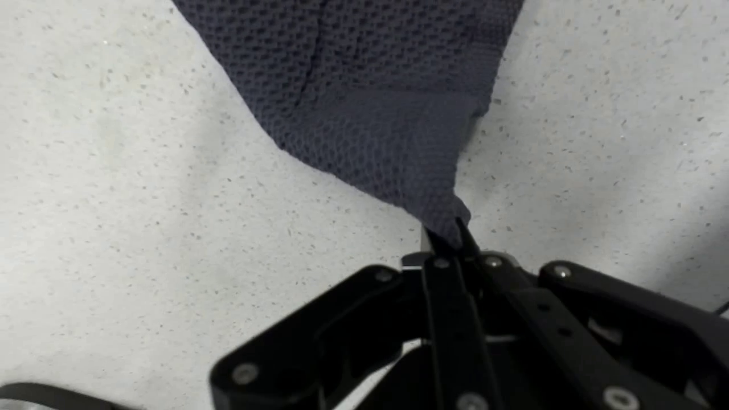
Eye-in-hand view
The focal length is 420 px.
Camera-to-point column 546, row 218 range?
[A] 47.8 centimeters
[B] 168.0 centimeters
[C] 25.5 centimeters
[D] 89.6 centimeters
[C]
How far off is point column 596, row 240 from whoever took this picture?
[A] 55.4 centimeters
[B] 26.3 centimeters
[B]
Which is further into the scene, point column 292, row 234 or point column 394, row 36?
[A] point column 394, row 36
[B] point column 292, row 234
[B]
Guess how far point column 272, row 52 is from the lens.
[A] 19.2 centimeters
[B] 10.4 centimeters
[A]
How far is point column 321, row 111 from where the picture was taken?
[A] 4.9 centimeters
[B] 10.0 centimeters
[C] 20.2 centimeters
[C]
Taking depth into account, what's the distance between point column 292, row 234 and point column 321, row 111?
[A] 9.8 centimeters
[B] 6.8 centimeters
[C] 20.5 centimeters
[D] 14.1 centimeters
[A]
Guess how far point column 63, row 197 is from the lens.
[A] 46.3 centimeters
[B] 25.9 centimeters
[B]
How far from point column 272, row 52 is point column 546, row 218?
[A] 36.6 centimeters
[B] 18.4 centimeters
[B]
